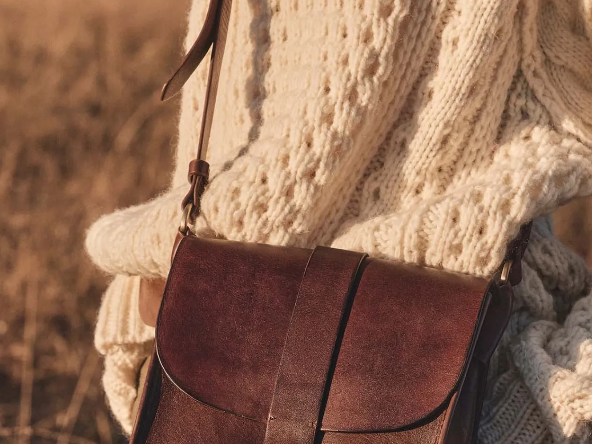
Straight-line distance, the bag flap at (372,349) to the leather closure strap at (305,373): 0.05 m.
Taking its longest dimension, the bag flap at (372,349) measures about 0.22 m.
